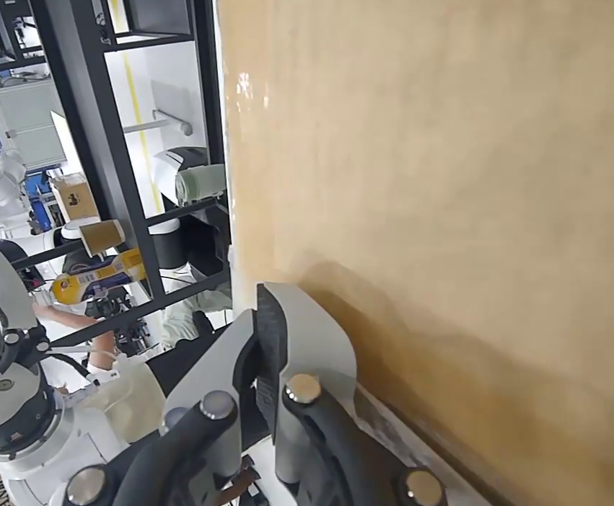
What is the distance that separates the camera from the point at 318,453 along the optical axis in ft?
0.234

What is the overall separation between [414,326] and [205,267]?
1.249 metres

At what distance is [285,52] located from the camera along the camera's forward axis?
3.62 inches

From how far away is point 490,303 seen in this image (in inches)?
2.72

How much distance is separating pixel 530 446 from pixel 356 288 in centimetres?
5.1

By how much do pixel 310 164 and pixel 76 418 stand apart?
337mm

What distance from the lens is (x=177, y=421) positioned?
0.077 meters

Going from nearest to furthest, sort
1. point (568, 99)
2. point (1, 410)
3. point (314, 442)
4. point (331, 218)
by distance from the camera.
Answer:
point (568, 99), point (314, 442), point (331, 218), point (1, 410)

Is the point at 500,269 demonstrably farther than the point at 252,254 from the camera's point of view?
No

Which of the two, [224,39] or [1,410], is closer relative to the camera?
[224,39]

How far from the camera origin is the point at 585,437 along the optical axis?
6.1 cm

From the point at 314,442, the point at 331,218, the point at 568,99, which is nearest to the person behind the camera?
the point at 568,99

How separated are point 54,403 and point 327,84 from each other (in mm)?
335

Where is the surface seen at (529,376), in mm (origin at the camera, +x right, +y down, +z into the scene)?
(42, 24, 67)

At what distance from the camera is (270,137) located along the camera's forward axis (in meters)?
0.107

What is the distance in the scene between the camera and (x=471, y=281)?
7.1 cm

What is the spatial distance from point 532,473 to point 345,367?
45 mm

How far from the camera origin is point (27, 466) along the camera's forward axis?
9.83 inches

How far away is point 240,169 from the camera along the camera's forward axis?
0.124m

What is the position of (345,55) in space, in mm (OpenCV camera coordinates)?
(8, -42, 79)

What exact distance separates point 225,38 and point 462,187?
0.085 meters

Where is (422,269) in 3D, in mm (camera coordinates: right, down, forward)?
(26, 4, 79)

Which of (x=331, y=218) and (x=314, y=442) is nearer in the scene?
(x=314, y=442)
